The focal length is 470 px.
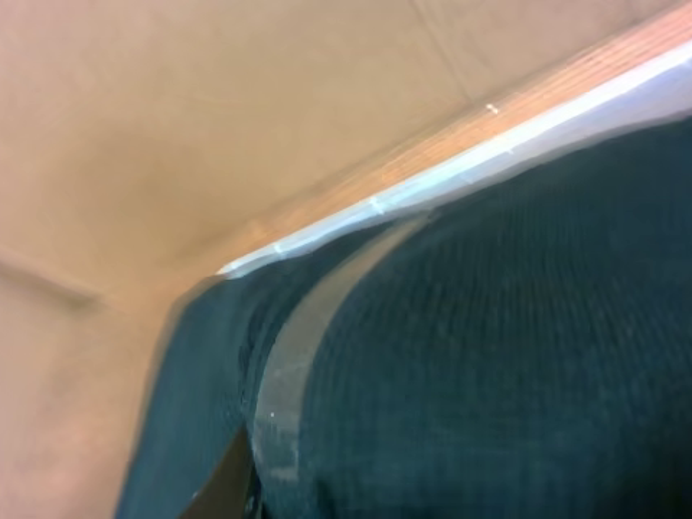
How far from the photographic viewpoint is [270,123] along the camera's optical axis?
1.631 feet

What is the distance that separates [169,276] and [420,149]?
1.350ft

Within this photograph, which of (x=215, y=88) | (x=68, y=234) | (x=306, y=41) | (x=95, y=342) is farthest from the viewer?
(x=95, y=342)

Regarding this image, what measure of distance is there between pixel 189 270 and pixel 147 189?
0.13 m

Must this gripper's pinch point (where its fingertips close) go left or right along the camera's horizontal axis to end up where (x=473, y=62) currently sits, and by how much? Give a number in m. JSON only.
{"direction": "right", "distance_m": 0.127}

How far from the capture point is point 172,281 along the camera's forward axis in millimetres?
666

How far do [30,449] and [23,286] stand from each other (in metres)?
0.27

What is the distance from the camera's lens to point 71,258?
69.4 centimetres

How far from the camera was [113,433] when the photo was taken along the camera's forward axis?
1.898ft

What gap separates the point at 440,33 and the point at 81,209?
0.50 meters

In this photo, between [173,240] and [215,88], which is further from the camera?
[173,240]

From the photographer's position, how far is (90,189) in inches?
22.56

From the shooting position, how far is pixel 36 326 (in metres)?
0.80

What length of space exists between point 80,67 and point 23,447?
24.22 inches

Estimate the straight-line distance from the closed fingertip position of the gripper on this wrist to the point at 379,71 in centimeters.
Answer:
42.0

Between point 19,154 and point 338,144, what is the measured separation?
37.8cm

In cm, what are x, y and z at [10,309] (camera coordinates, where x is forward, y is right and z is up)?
(77.1, -58.9, -8.8)

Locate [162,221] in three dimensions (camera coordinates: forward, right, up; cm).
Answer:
(62.5, -25.3, 5.3)

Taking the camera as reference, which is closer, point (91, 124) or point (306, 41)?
point (306, 41)

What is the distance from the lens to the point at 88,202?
591 mm

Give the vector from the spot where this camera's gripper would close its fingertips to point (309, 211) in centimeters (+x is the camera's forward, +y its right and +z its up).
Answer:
(45.7, -3.6, 9.1)

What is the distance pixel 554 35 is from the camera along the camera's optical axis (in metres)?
0.43

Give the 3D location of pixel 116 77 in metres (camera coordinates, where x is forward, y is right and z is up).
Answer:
(0.444, -0.228, 0.181)

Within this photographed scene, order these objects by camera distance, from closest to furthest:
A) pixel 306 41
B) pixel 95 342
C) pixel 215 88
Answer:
pixel 306 41, pixel 215 88, pixel 95 342

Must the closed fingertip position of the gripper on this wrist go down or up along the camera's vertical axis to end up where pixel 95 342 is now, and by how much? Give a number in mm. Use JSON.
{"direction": "down", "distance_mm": 100}

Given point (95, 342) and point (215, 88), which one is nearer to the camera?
point (215, 88)

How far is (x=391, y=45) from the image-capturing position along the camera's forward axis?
43.2cm
